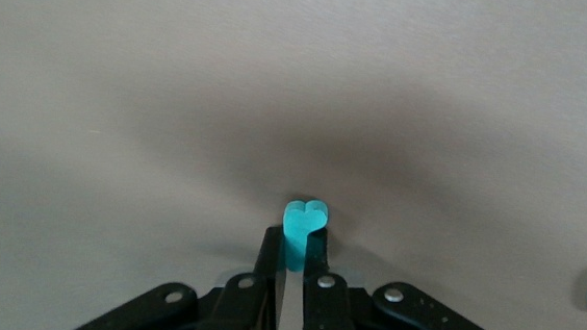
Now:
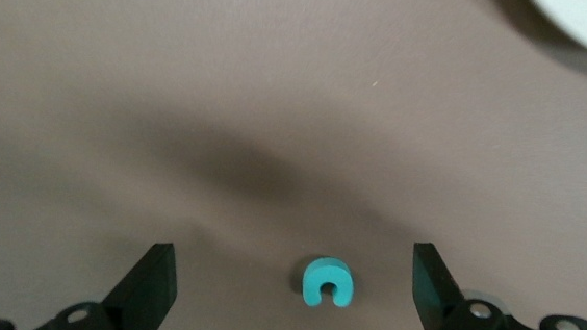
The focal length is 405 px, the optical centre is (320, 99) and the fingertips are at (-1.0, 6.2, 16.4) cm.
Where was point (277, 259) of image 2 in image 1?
[547, 273]
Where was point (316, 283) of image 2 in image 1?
out of view
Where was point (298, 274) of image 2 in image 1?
[583, 290]
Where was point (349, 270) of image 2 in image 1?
out of view
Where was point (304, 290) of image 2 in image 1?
out of view
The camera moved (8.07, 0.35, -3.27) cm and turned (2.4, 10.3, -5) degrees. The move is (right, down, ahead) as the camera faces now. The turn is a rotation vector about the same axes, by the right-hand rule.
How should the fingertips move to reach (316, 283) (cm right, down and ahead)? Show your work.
In image 1: out of view, so can't triangulate
Depth by eye ~ 19.2 cm
Right of the camera = (x - centre x) * depth / focal length = (316 - 320) * 19.2 / 405 = -0.2 cm
Down from the camera = (y - centre y) * depth / focal length = (283 - 99) * 19.2 / 405 = 8.7 cm
From the fingertips = (right, down, depth) - fingertips = (-0.2, 8.7, 19.2) - (-1.0, 6.2, 16.4) = (0.8, 2.5, 2.8) cm
Between the fingers? no
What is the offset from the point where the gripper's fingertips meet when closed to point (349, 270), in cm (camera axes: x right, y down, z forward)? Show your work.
In image 1: out of view, so can't triangulate
Depth by eye ~ 19.8 cm
Right of the camera = (x - centre x) * depth / focal length = (349 - 320) * 19.8 / 405 = 1.4 cm
Down from the camera = (y - centre y) * depth / focal length = (270 - 99) * 19.8 / 405 = 8.4 cm
From the fingertips = (right, down, depth) - fingertips = (1.4, 8.4, 19.8) - (-1.0, 6.2, 16.4) = (2.4, 2.2, 3.4) cm
Between the fingers? no
